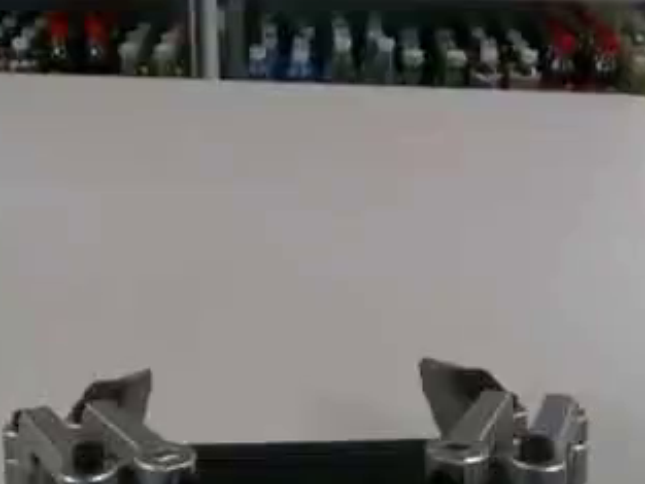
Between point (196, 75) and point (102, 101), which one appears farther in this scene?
point (196, 75)

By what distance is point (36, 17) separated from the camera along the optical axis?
1.44m

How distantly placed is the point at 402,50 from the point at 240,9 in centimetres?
32.9

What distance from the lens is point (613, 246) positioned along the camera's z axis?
430 millimetres

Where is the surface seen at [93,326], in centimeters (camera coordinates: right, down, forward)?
(-11.8, 4.3, 34.4)

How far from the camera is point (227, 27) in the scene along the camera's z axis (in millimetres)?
1266

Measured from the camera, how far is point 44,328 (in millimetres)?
340

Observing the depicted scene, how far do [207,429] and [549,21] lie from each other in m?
1.36

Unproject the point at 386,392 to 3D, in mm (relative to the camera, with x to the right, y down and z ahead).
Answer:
(29, 69, 318)

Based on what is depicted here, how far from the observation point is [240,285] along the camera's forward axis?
378 mm

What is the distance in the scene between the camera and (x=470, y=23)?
1477 mm

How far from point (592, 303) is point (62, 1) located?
1398 millimetres

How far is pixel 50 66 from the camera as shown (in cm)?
133.0

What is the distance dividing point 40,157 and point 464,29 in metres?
1.16

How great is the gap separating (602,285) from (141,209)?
282 mm

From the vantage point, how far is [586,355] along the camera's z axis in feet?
1.14

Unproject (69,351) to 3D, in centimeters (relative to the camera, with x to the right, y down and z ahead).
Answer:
(-12.5, 5.3, 32.7)

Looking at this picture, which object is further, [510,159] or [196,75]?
[196,75]

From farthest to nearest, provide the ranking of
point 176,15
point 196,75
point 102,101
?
point 176,15 → point 196,75 → point 102,101

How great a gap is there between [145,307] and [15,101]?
0.31m

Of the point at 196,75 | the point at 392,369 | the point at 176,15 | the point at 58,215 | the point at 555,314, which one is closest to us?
the point at 392,369

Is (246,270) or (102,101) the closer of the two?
(246,270)

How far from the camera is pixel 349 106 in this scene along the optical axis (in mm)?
586
